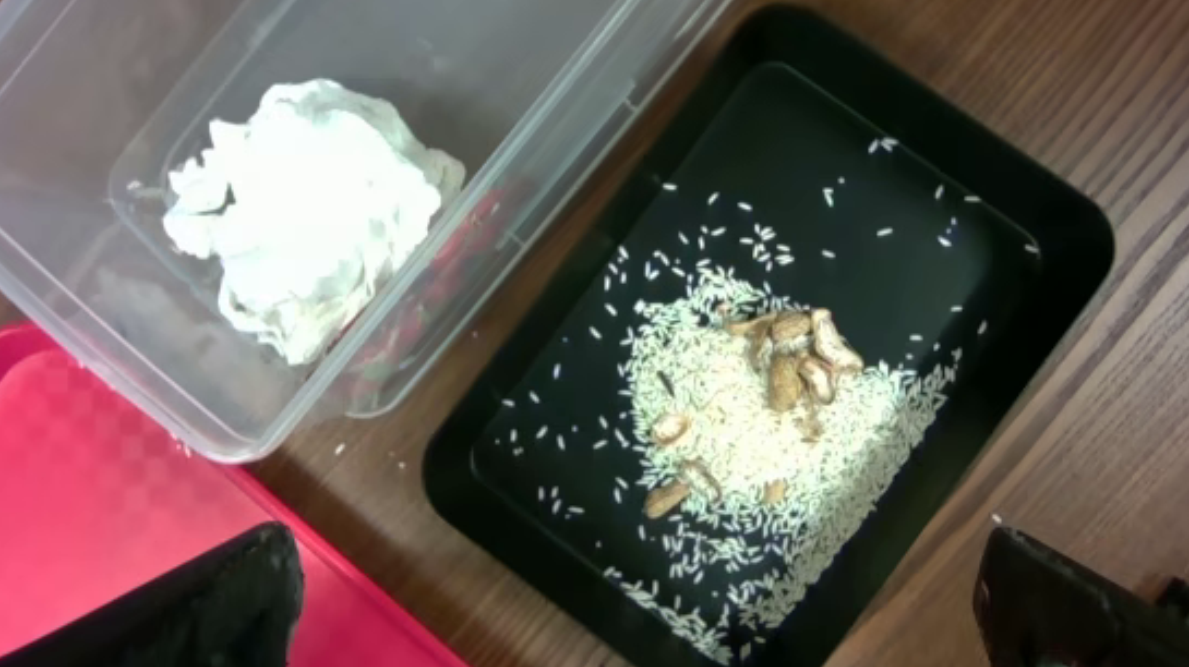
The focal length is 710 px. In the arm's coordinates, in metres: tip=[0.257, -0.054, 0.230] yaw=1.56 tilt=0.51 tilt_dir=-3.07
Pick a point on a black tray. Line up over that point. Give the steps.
Black tray: at (801, 96)
Where the gripper would land: (662, 417)
Error right in the image ≈ 0.065 m
Error up in the image ≈ 0.152 m
Image right, in the arm's axes = (cos(yaw), sin(yaw)) = (cos(1.56), sin(1.56)) = (0.011, 1.000)
Image up, in the arm's axes = (-sin(yaw), cos(yaw)) = (-1.000, 0.011)
Move = error right · image right + error up · image up = 0.065 · (0.011, 1.000) + 0.152 · (-1.000, 0.011) = (-0.151, 0.067) m
New position = tip + move = (0.257, -0.054) + (-0.151, 0.067) = (0.106, 0.013) m
Distance to move = √((-0.151)² + 0.067²) = 0.165 m
Lined up to begin with (within 0.02 m)? 0.165 ≥ 0.02, so no
